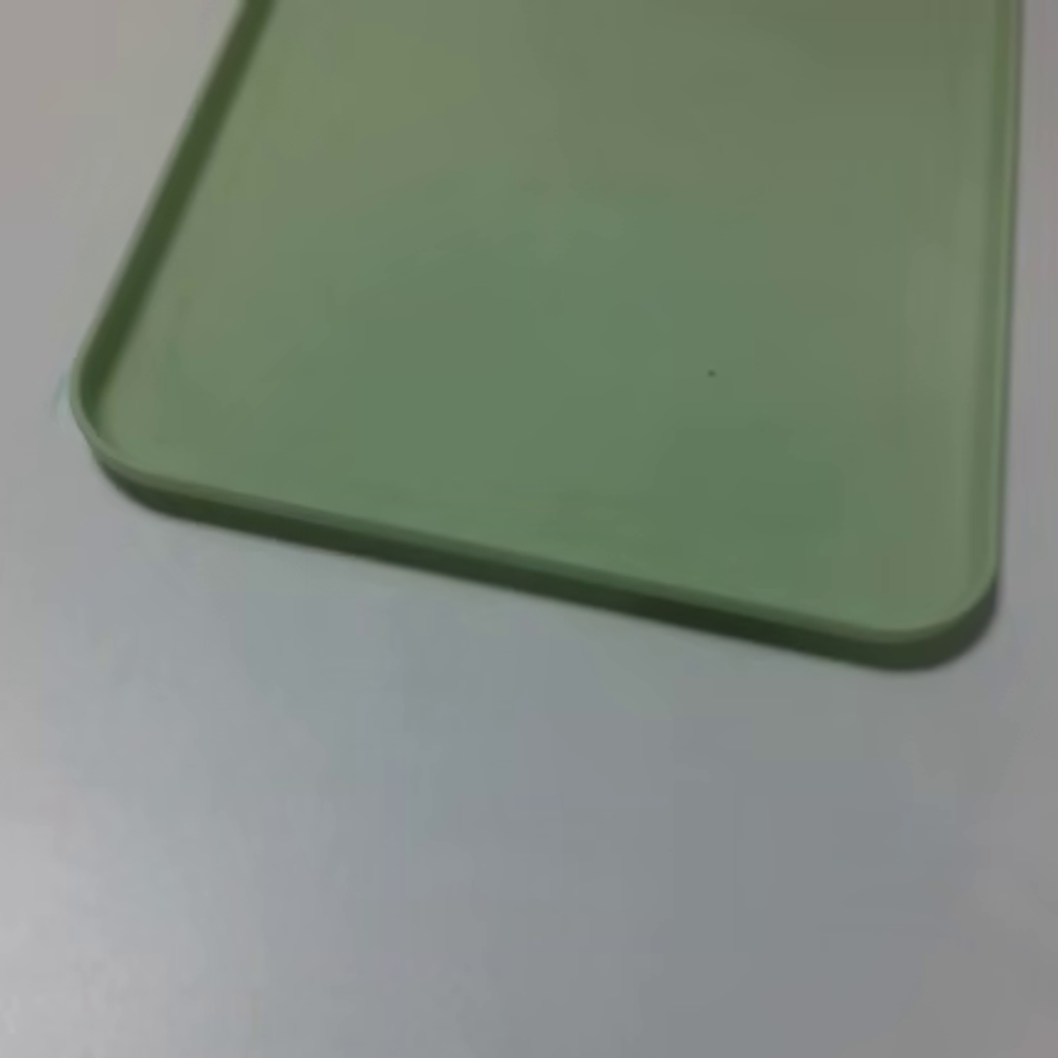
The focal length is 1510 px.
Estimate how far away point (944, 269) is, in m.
0.470
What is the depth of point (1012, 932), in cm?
36.4
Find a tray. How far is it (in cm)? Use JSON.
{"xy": [540, 567], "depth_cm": 40.3}
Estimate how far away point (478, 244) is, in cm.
46.5
